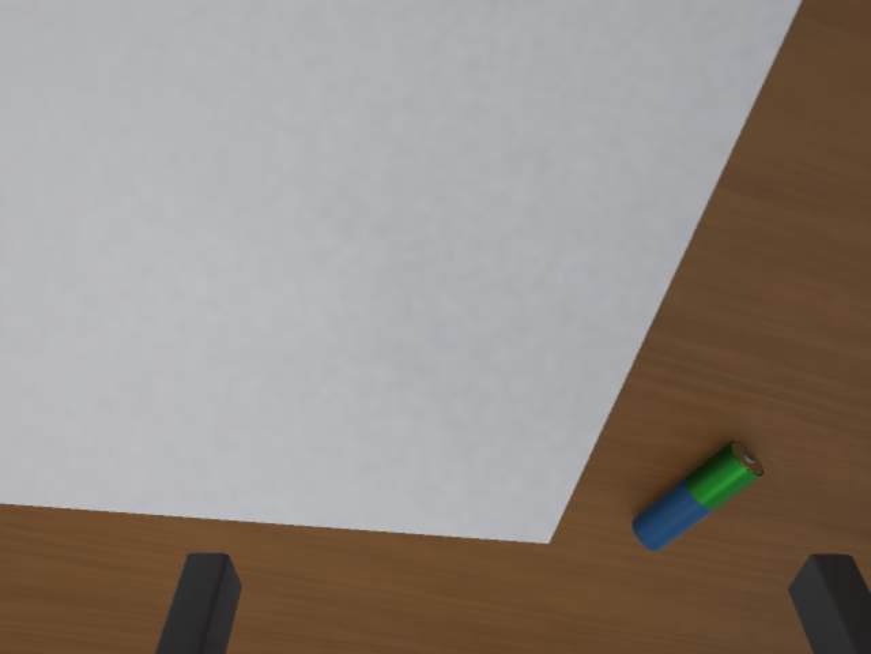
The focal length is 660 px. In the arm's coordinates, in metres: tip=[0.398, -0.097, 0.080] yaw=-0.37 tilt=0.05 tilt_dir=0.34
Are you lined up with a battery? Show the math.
Battery: pixel (697, 495)
Where the gripper would land: (480, 306)
Gap right in the picture ≈ 0.104 m
Gap up in the picture ≈ -0.140 m
Picture right, in the arm's axes = (cos(yaw), sin(yaw)) = (cos(-0.37), sin(-0.37)) = (0.932, -0.362)
Picture up, in the arm's axes = (-sin(yaw), cos(yaw)) = (0.362, 0.932)
Move = gap right · picture right + gap up · picture up = 0.104 · (0.932, -0.362) + (-0.140) · (0.362, 0.932) = (0.046, -0.168) m
New position = tip + move = (0.398, -0.097) + (0.046, -0.168) = (0.444, -0.265) m
Length of the move = √(0.046² + (-0.168)²) = 0.174 m
Lined up (within 0.02 m)? 0.174 ≥ 0.02, so no
